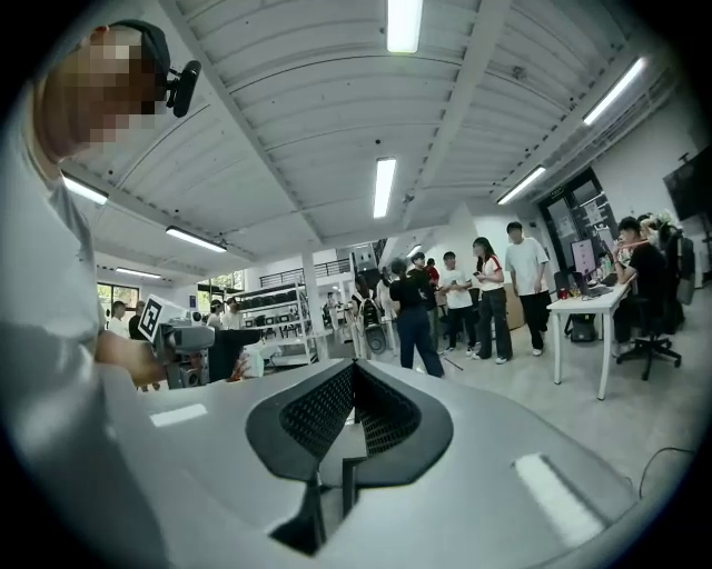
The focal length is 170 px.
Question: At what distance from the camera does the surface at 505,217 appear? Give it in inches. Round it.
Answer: Roughly 118 in from the viewpoint.

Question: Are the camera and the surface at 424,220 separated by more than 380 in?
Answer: no

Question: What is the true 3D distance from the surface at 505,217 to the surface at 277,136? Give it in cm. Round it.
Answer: About 457 cm, straight-line.

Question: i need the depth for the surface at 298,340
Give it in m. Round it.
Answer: Its depth is about 3.18 m.

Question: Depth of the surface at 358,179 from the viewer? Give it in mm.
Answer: That's 2266 mm.

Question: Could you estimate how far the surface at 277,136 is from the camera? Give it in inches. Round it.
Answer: Looks like 51 in.

